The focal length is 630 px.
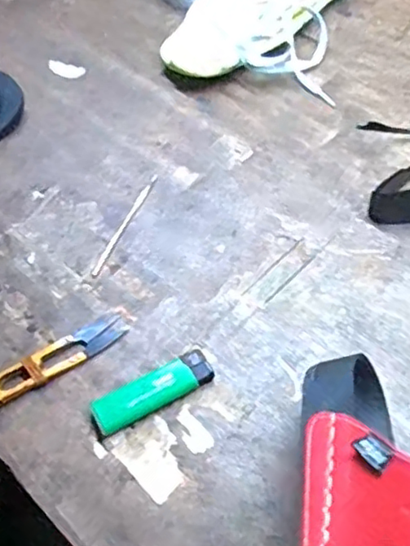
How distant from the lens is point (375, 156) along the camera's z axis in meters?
0.519

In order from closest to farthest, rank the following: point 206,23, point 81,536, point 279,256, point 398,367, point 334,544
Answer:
point 334,544 → point 81,536 → point 398,367 → point 279,256 → point 206,23

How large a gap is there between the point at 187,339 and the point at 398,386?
141 millimetres

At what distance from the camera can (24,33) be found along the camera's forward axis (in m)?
0.617

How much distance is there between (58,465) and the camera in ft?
1.249

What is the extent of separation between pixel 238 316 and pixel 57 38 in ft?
1.150

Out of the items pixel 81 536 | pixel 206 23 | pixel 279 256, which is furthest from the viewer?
pixel 206 23

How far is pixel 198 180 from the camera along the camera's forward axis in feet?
1.685

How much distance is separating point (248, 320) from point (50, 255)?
0.159 metres

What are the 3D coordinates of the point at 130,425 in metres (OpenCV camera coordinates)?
(-0.048, 0.098, 0.394)

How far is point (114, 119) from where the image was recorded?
55.3 centimetres

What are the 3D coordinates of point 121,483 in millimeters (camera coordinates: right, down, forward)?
(-51, 129, 374)

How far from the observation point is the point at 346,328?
0.431 meters

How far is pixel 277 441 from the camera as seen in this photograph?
1.266 feet

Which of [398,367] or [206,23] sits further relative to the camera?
[206,23]

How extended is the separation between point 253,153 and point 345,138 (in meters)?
0.078

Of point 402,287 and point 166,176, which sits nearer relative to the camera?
point 402,287

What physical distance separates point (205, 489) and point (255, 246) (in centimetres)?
18.5

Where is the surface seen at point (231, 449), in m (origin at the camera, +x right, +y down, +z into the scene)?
(0.016, 0.110, 0.384)

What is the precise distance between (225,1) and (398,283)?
1.048 feet

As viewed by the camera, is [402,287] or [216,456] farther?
[402,287]

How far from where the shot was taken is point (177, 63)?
0.572m

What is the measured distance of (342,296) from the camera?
44.5 cm
